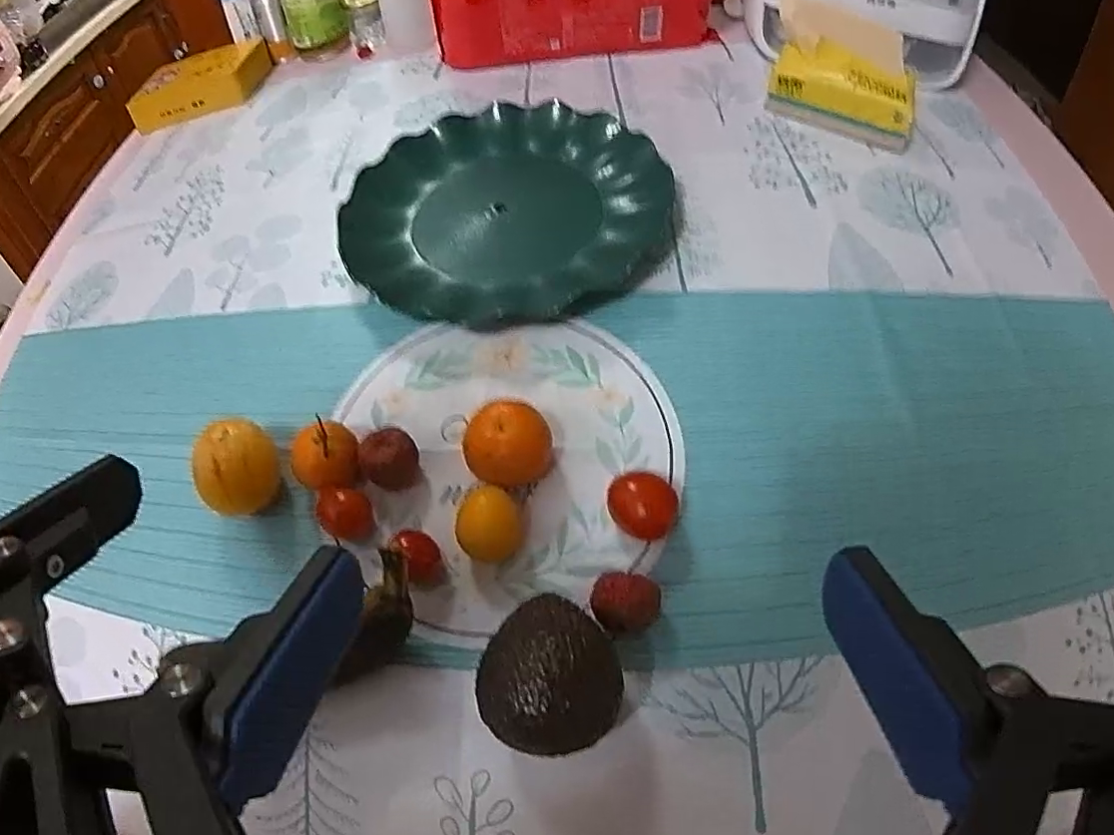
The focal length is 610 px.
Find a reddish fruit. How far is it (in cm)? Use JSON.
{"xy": [627, 601], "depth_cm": 25.4}
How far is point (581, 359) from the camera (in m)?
0.361
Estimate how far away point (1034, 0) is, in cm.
182.4
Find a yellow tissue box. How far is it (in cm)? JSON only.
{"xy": [222, 78], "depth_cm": 55.0}
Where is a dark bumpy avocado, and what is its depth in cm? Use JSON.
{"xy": [549, 681], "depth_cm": 21.1}
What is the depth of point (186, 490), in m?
0.314
